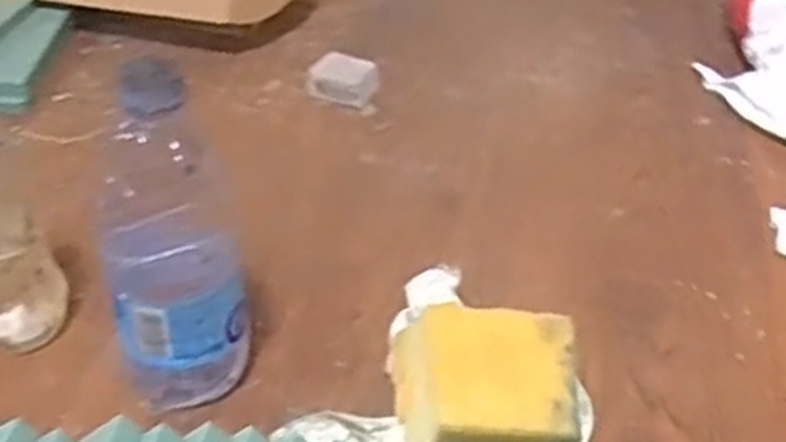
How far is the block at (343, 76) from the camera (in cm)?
81.0
